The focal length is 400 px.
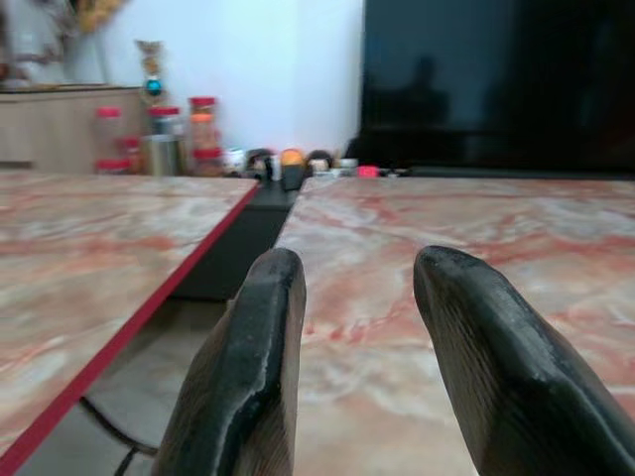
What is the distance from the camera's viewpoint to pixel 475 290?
0.235 ft

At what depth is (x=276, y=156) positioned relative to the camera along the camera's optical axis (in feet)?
4.619

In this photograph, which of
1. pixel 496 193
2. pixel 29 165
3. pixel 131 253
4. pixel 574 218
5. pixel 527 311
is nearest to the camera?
pixel 527 311

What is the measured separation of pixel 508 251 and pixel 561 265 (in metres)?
0.057

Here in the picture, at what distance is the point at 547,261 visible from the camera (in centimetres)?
46.0

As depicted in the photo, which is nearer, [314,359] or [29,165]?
[314,359]

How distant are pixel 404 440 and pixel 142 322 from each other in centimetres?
25.7

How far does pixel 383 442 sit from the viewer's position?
0.230 meters

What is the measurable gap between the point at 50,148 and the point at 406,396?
1112 millimetres

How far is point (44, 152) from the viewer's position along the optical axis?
100.3 cm

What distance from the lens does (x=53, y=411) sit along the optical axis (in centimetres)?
26.2

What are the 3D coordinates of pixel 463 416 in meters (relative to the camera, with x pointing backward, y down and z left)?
(-0.076, 0.035, -0.028)

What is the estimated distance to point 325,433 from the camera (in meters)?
0.236

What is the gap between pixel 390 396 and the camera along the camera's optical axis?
0.865 feet

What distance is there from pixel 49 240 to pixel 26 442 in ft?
1.153

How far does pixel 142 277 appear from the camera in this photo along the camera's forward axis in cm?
42.9

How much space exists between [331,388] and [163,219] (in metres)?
0.432

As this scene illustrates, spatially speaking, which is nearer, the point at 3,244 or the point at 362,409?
the point at 362,409

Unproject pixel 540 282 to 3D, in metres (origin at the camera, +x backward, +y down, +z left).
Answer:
(-0.412, 0.052, -0.229)

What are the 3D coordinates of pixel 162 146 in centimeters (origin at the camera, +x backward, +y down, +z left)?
(-119.1, -25.5, 46.2)

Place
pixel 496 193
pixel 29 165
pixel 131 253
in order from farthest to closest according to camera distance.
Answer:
pixel 29 165 > pixel 496 193 > pixel 131 253

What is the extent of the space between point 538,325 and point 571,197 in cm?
83.4

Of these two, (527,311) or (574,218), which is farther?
(574,218)
